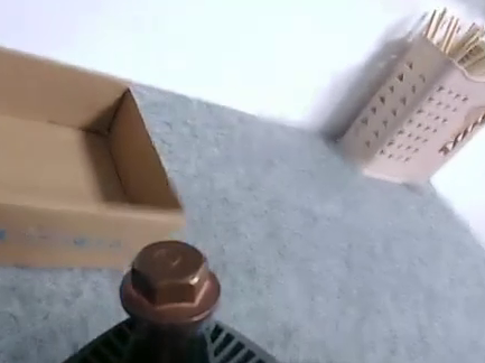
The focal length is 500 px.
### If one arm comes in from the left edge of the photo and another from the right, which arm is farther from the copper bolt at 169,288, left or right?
right

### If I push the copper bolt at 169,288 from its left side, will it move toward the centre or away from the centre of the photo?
toward the centre

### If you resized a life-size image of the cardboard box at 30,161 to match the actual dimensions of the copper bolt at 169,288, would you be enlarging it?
no

